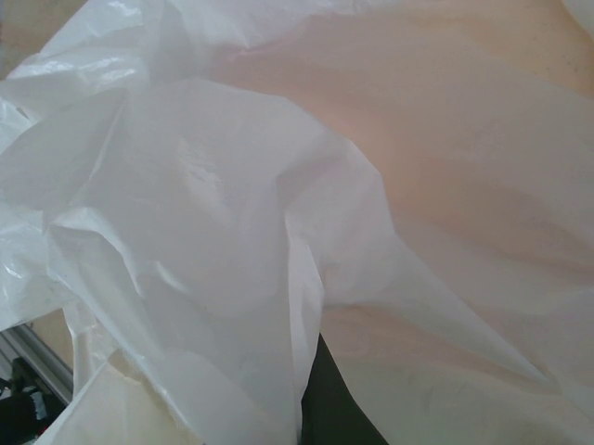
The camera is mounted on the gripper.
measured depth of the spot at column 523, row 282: 178 mm
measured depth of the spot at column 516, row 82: 169 mm
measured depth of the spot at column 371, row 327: 204 mm
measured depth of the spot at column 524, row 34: 164 mm
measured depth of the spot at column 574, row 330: 163 mm
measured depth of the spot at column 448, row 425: 180 mm
